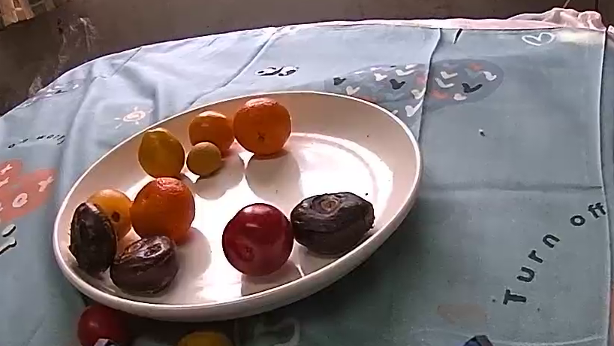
Q1. If a sheet were pulled sideways across the picture so it covered the large orange seen at <161, 207> before the red fruit seen at <257, 238>, which side would it come from, left or right?
A) left
B) right
A1. A) left

Q2. If the photo is trimmed a little at a time from the top, which of the bright orange seen at <212, 126> or the red fruit seen at <257, 238> gets cut off first?
A) the red fruit
B) the bright orange
A2. B) the bright orange

Q3. Is the sign of range_to(the bright orange seen at <212, 126>) minus range_to(the red fruit seen at <257, 238>) negative or positive?
A) positive
B) negative
A3. A) positive

